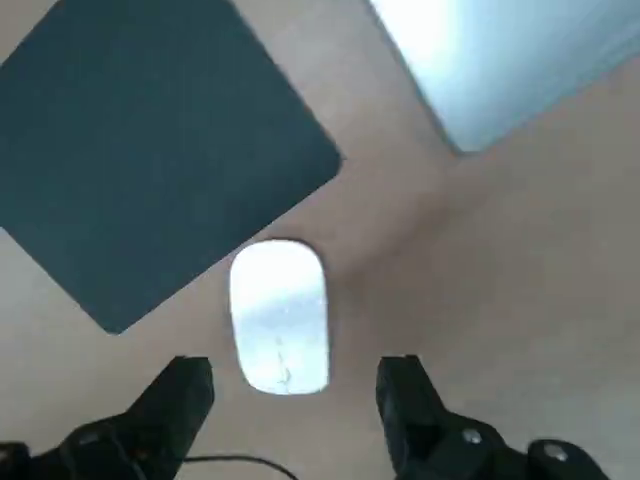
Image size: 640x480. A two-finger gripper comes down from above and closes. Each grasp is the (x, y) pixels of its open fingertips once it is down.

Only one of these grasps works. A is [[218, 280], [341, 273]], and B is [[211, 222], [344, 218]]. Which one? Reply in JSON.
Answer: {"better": "A", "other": "slips"}

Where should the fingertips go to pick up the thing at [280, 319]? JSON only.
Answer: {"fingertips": [[222, 314], [346, 317]]}

